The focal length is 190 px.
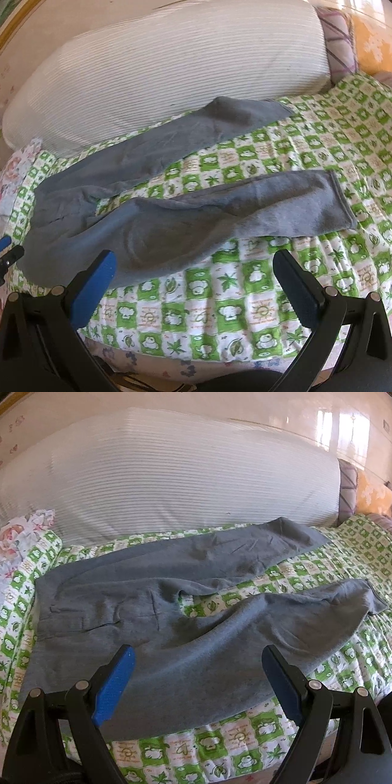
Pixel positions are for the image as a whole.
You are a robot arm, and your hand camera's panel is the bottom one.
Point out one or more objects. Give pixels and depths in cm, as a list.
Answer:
- grey pants (170, 615): 31.9 cm

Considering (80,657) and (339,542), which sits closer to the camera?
(80,657)

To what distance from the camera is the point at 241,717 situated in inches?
7.78

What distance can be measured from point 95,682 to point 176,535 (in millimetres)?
469

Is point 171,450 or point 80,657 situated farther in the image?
point 171,450

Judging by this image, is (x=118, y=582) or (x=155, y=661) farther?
(x=118, y=582)

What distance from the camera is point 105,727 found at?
179mm

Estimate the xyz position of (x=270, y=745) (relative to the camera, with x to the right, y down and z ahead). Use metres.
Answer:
(0.095, 0.200, 0.160)

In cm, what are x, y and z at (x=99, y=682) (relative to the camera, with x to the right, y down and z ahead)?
(-4.5, 4.3, 7.0)

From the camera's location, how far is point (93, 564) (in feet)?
1.27

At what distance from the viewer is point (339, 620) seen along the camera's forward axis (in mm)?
276

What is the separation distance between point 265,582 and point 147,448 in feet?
1.52

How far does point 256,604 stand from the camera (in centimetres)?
31.3

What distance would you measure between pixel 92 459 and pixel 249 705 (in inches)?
25.47

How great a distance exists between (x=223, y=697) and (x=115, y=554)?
0.38 m

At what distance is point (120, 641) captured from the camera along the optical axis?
274 millimetres

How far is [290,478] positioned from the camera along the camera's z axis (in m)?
0.52

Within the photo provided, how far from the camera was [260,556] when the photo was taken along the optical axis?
1.363 feet
